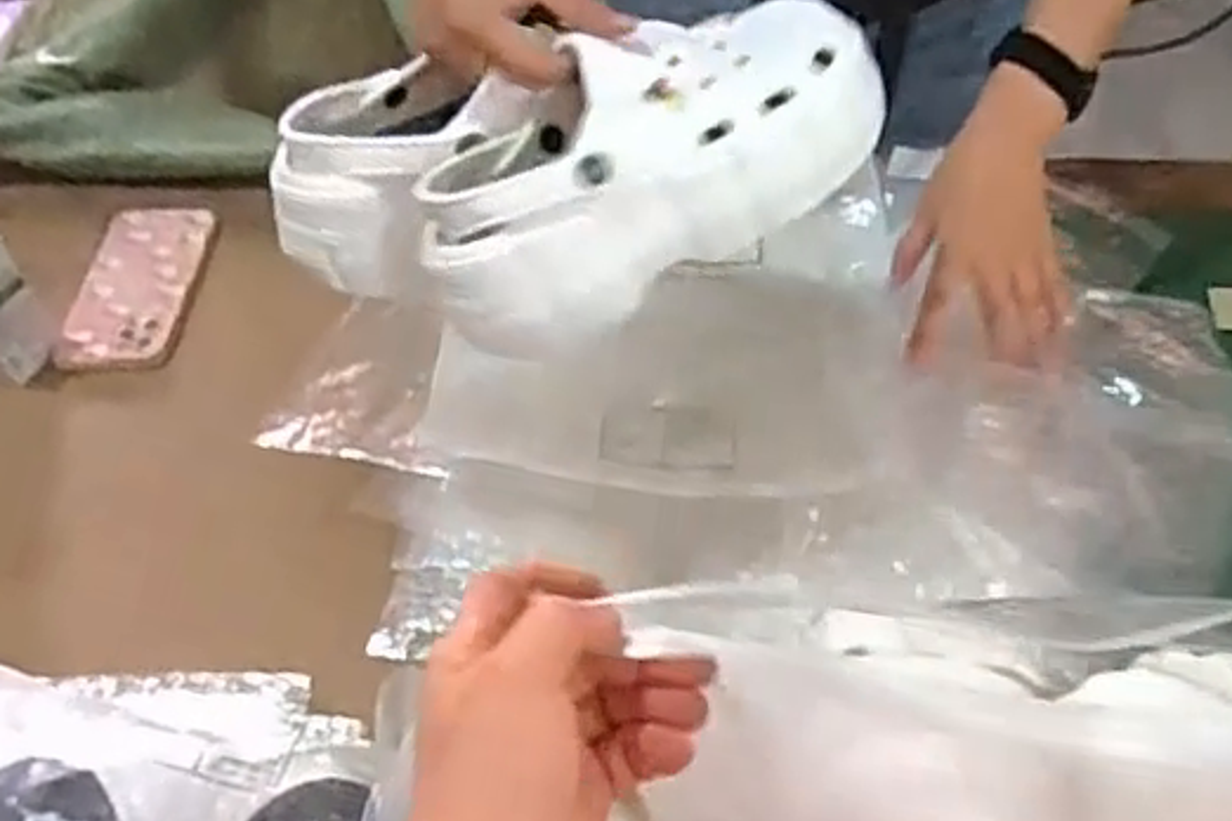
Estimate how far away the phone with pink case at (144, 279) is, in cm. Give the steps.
Edge pixels: (166, 207), (104, 371)
Real size ≈ 12.9 cm
Size in the image = sqrt((166 - 104)^2 + (371 - 207)^2) = 175 px
Focal length ≈ 1390 px
Distance from the camera = focal length * real size / size in the image = 1390 * 12.9 / 175 = 102.5 cm
